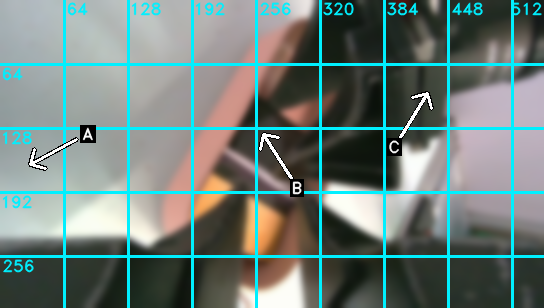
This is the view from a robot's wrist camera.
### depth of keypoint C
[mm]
113 mm.

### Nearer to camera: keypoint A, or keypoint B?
Keypoint A.

